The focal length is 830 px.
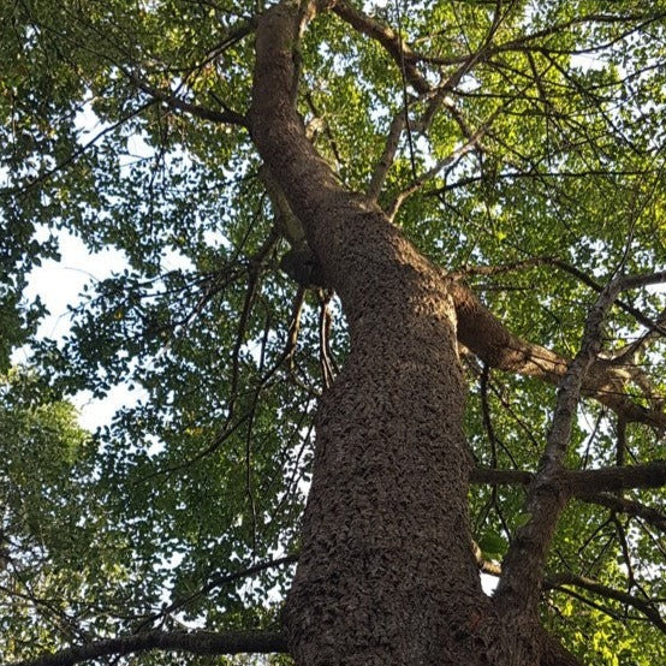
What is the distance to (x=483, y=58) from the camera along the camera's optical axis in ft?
14.7

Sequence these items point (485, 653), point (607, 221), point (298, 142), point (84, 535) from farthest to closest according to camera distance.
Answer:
point (84, 535), point (607, 221), point (298, 142), point (485, 653)

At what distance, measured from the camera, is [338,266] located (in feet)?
12.1

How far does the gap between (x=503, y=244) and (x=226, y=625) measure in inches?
173

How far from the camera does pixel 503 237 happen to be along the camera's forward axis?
25.5 feet

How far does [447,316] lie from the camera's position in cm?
340

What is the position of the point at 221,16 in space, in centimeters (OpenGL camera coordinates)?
(-95, 273, -716)

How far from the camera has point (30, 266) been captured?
7003 mm

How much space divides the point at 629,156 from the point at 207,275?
378 centimetres

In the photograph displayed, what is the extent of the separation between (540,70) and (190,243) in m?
3.93

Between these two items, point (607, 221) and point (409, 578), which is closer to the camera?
point (409, 578)

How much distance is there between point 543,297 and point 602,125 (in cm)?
164

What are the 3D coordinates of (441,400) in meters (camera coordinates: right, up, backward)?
(0.37, -0.23, -2.83)

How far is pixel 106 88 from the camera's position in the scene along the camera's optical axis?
733 cm

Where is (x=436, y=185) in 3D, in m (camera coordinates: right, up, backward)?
(1.06, 1.50, -8.46)

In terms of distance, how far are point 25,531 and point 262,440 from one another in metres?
6.62

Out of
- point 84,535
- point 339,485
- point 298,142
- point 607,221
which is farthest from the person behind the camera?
point 84,535

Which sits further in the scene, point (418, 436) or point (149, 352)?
point (149, 352)

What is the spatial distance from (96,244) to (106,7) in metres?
2.14

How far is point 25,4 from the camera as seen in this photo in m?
6.27

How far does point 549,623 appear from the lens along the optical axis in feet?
16.6

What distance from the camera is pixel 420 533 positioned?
2.28 meters

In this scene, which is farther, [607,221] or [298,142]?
[607,221]
